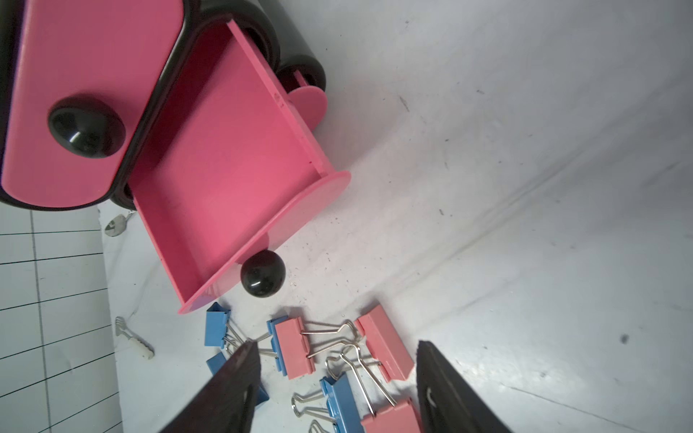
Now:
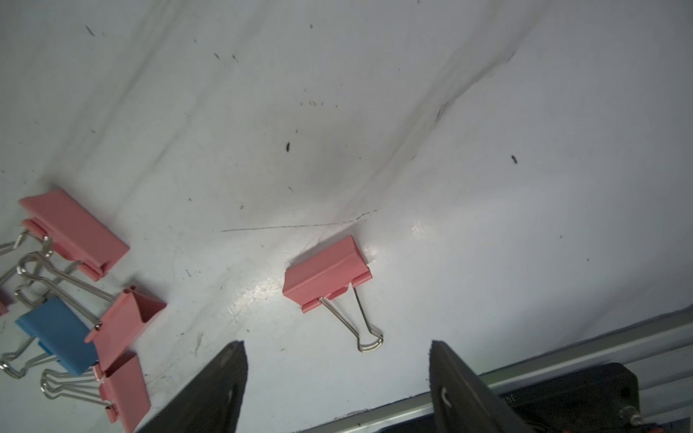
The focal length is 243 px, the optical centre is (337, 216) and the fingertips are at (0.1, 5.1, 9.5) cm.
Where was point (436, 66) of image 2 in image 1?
out of view
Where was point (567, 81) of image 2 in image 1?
out of view
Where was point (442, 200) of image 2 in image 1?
out of view
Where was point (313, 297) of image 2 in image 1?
out of view
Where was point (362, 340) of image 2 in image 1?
out of view
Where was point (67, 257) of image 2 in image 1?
[372, 355]
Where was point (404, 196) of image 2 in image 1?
out of view
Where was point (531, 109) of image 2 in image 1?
out of view
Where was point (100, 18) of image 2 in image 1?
[452, 205]
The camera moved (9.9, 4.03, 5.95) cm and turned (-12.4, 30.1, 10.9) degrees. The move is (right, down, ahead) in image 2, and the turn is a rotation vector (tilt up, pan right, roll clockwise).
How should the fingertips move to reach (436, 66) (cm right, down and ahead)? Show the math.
In image 1: out of view, so can't triangulate
Depth ~ 12.8 cm
Right of the camera ~ 5.2 cm
Down from the camera ~ -7.4 cm
Offset = (right, down, depth) - fingertips = (5.2, -7.4, 12.8) - (0.1, 5.1, 9.5) = (5.1, -12.5, 3.3) cm
Between the fingers? no
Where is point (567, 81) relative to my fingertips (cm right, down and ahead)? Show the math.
In image 1: out of view, so can't triangulate
Depth ~ 12.9 cm
Right of the camera ~ 12.3 cm
Down from the camera ~ -6.7 cm
Offset = (right, down, depth) - fingertips = (12.3, -6.7, 12.9) - (0.1, 5.1, 9.5) = (12.2, -11.8, 3.4) cm
Between the fingers? no
